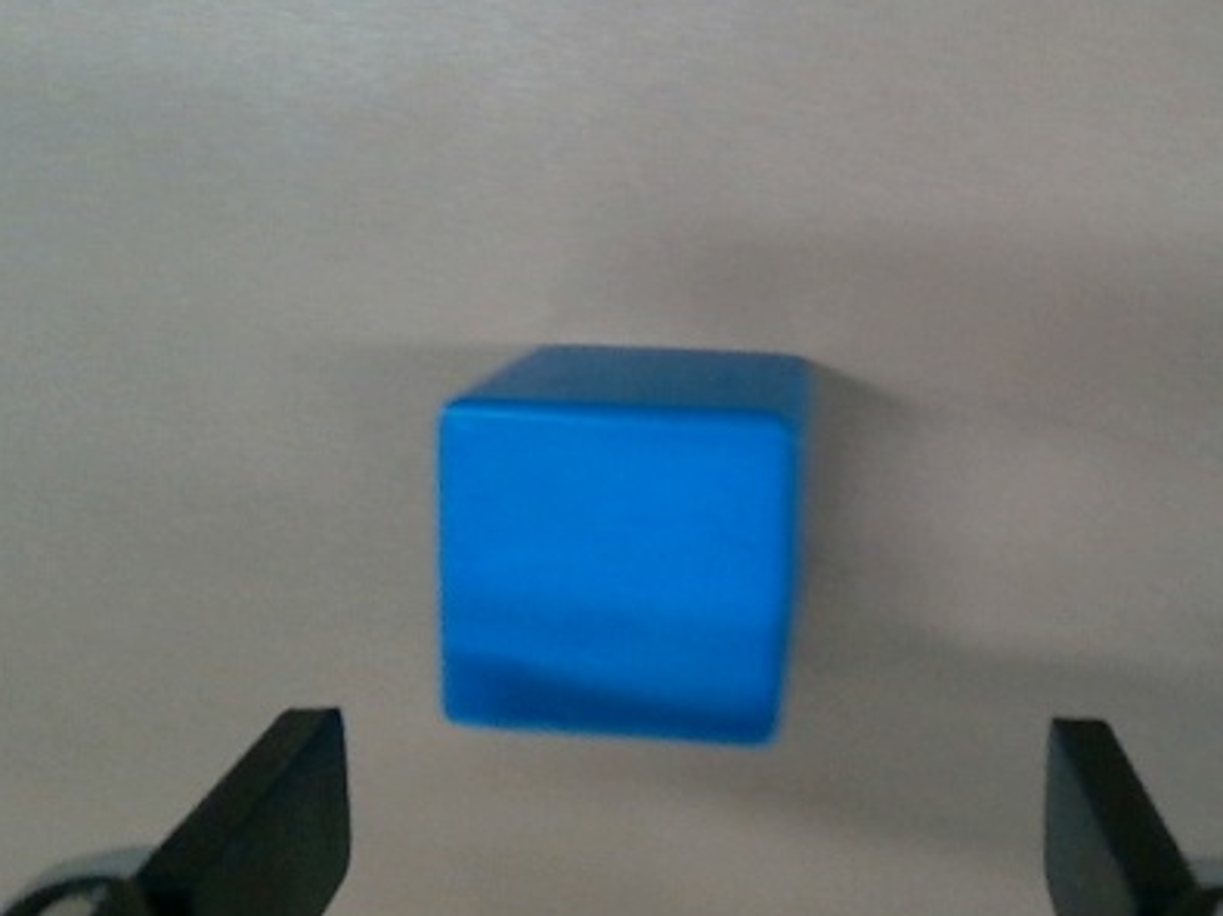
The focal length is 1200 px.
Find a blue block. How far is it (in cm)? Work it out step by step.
Location: (617, 478)
Edge pixels: (440, 527), (795, 551)
Size in pixels = sqrt((795 - 440)^2 + (551 - 527)^2) = 356 px
Physical size ≈ 5.0 cm
Distance = focal length * physical size / size in pixels = 1200 * 5.0 / 356 = 16.9 cm
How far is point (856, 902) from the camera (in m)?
0.225
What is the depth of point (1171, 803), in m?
0.217
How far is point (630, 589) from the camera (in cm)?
16.7
